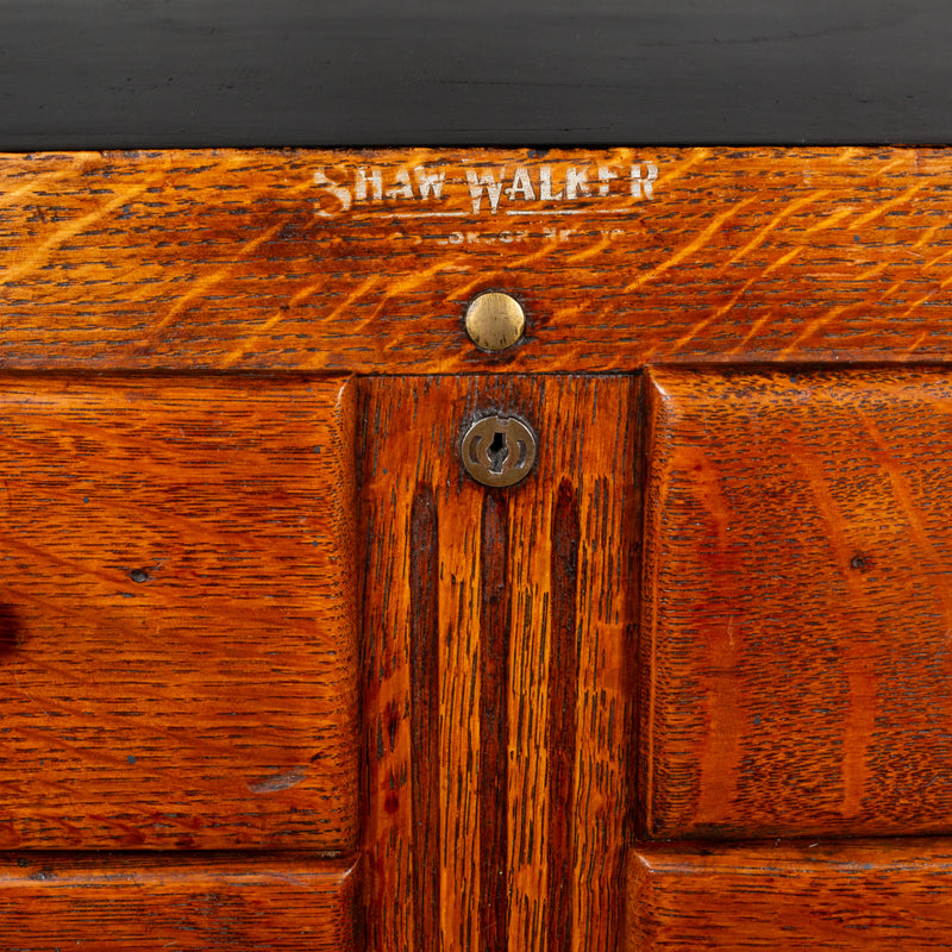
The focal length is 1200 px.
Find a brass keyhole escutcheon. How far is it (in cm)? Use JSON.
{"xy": [499, 451], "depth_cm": 31.1}
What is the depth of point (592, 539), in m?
0.314
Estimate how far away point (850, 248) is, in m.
0.306
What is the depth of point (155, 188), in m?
0.302
